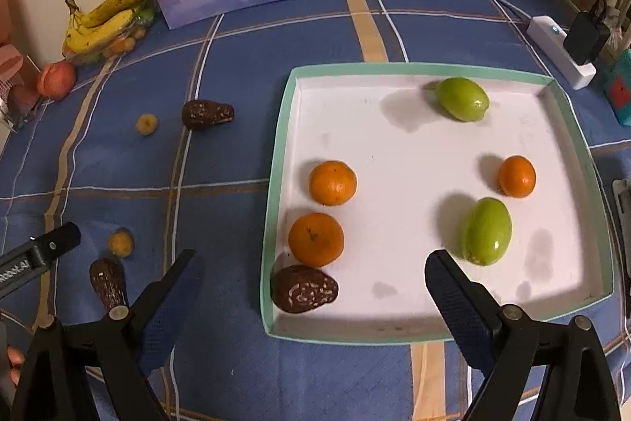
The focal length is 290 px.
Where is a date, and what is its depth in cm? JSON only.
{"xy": [303, 289], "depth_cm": 17.9}
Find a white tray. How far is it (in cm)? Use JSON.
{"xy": [407, 327], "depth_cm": 17.8}
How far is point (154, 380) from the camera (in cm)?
17.5
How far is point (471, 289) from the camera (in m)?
0.08
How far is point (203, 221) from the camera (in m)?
0.24
